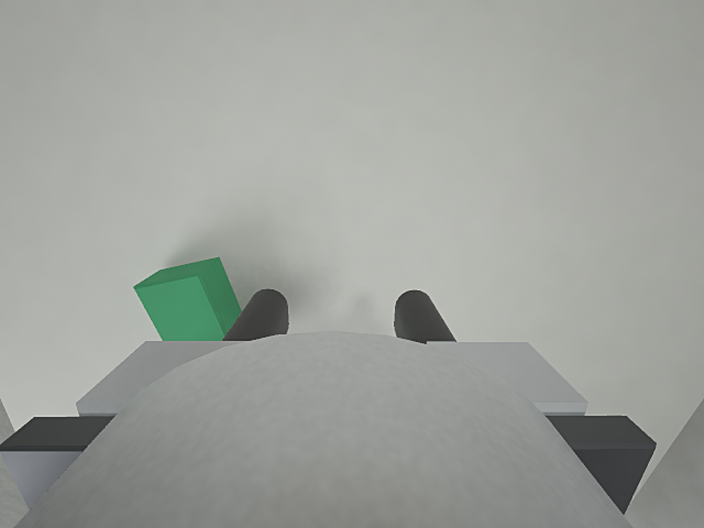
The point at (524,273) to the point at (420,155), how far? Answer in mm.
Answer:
101 millimeters
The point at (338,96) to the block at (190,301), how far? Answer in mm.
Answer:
137 millimeters
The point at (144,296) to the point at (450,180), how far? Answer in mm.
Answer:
183 millimeters
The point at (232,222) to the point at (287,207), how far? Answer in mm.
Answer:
35 millimeters
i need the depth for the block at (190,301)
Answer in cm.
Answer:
16.5 centimeters
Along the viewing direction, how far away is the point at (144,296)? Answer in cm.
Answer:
16.4 centimeters
